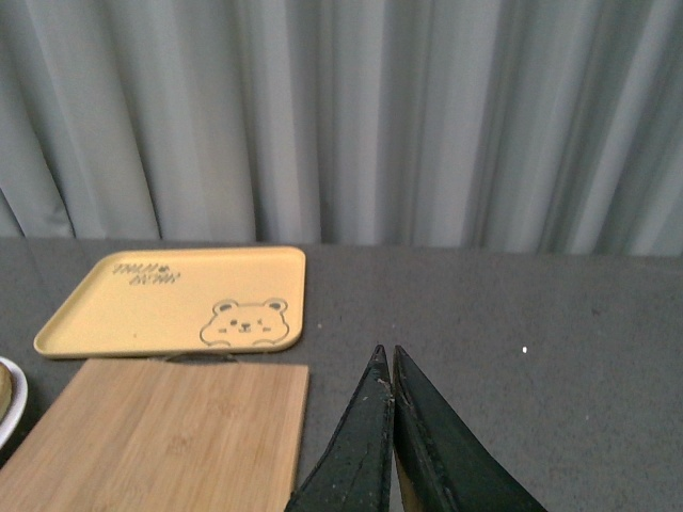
Q: Does the point at 226,161 lie beyond 0.27 meters of the camera?
A: Yes
Q: Work out how far the point at 364,469 is from the camera's viewpoint. (in m) Number only.
A: 0.063
Q: I need to know: is the point at 69,243 over 2 meters from the camera?
A: No
Q: Say the depth of the point at 656,208. (in m) Number only.
A: 0.651
Q: From the point at 226,161, how far is the point at 364,469? (in m) Number only.
A: 0.639
